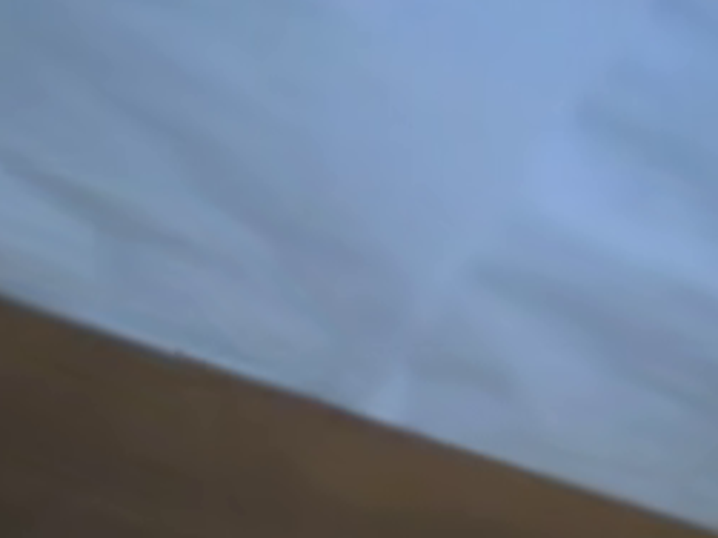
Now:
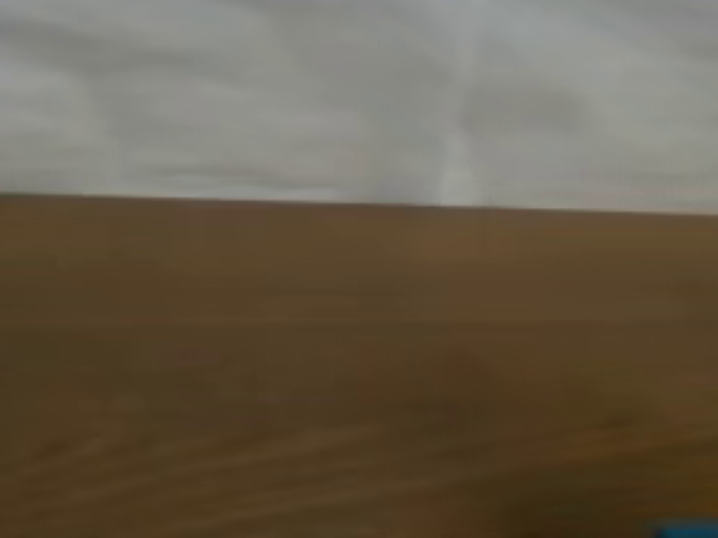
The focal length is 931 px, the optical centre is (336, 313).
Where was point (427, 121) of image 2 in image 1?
[379, 354]
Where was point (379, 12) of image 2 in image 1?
[367, 265]
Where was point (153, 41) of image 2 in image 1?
[167, 226]
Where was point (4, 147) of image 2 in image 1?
[13, 261]
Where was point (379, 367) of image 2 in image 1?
out of view
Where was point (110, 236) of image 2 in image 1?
[72, 377]
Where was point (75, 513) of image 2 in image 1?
out of view
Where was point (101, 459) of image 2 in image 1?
out of view
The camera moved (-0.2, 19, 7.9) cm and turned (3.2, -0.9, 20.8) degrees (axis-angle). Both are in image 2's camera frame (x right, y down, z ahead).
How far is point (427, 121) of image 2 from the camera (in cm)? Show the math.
In image 1: (379, 354)
Lens distortion: small
Corrected for the turn = (379, 354) rotated by (-3.2, 0.9, -20.8) degrees = (415, 385)
Parallax in y = 385 - 121 = 264 px
Pixels from centre = 385 - 313 = 72 px
Depth = (focal length × move down - pixels from centre × move ahead) / parallax = (931 × 19 - 72 × 7.9) / 264 = (17689 - 568.8) / 264 = 17120.2 / 264 = 64.8 cm
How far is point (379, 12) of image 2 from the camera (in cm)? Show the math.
In image 1: (367, 265)
Lens distortion: small
Corrected for the turn = (367, 265) rotated by (-3.2, 0.9, -20.8) degrees = (372, 305)
Parallax in y = 305 - 12 = 293 px
Pixels from centre = 305 - 313 = -8 px
Depth = (focal length × move down - pixels from centre × move ahead) / parallax = (931 × 19 - (-8) × 7.9) / 293 = (17689 - (-63.2)) / 293 = 17752.2 / 293 = 60.6 cm
